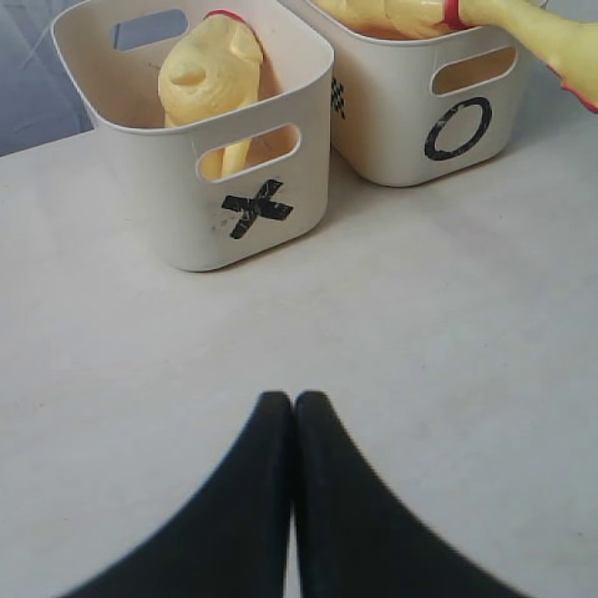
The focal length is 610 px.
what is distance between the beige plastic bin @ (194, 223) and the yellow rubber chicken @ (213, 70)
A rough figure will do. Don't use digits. Thirteen centimetres
